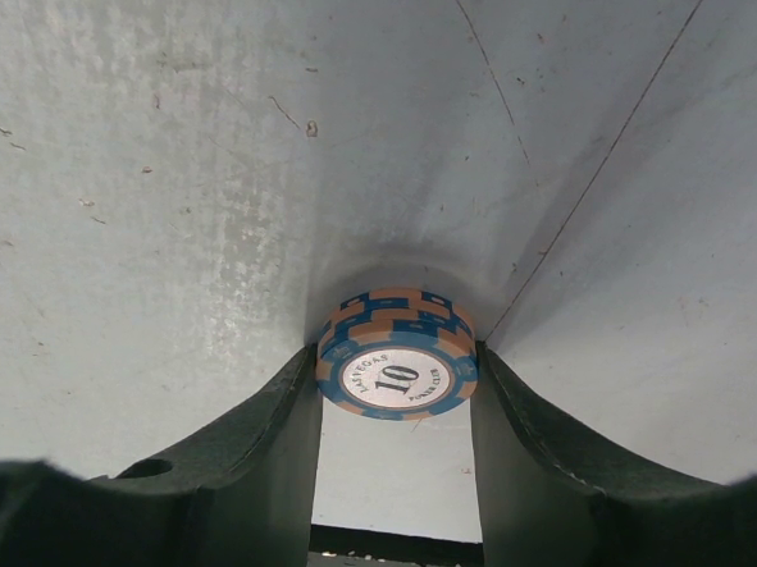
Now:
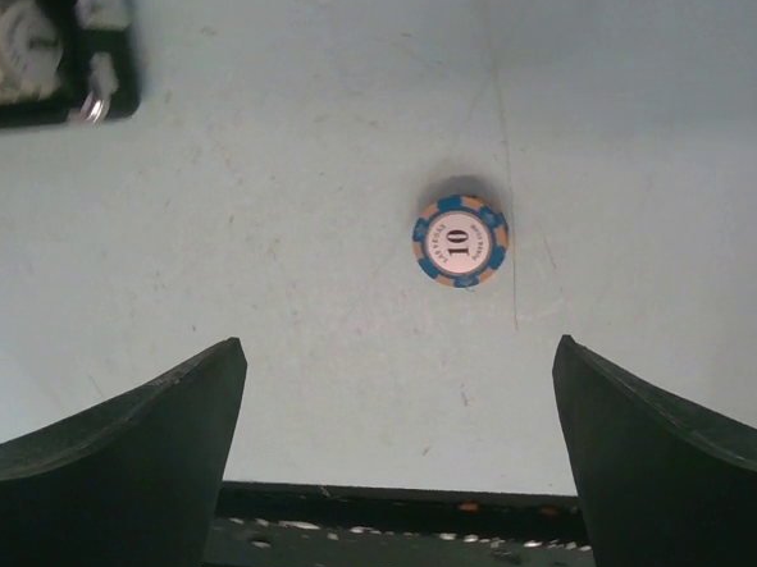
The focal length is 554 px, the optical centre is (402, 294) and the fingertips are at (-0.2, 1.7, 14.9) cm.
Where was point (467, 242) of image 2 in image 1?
[417, 381]
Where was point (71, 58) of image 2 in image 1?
out of view
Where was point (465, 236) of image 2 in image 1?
[414, 374]
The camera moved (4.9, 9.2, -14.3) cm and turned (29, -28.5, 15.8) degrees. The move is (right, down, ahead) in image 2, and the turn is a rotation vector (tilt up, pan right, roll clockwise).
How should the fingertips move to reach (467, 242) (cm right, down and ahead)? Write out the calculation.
Same point in image 1: (417, 381)
Lens distortion: small
Corrected for the turn = (417, 381) rotated by (-29, 28.5, -15.8) degrees = (867, 722)
Shift in y = 722 - 242 = 480 px
Pixels from centre = 722 - 294 = 428 px
Depth = (focal length · move down - pixels from centre · move ahead) / shift = (554 · 9.2 - 428 · (-14.3)) / 480 = (5096.8 - (-6120.4)) / 480 = 11217.2 / 480 = 23.4 cm
Right of the camera = (x - centre x) · depth / focal length = (467 - 402) · 23.4 / 554 = 2.7 cm
Down from the camera = (y - centre y) · depth / focal length = (242 - 294) · 23.4 / 554 = -2.2 cm
From the fingertips = (right, down, depth) - fingertips = (2.7, -2.2, 23.4) - (-0.2, 1.7, 14.9) = (2.9, -3.9, 8.5) cm
Between the fingers? no
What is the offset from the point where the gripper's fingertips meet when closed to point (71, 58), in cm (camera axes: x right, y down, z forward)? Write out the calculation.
Same point in image 1: out of view, so can't triangulate
Estimated depth ≈ 22.4 cm
Right of the camera ≈ -13.6 cm
Down from the camera ≈ -9.7 cm
From the fingertips = (right, down, depth) - fingertips = (-13.6, -9.7, 22.4) - (-0.2, 1.7, 14.9) = (-13.4, -11.4, 7.5) cm
Between the fingers? no
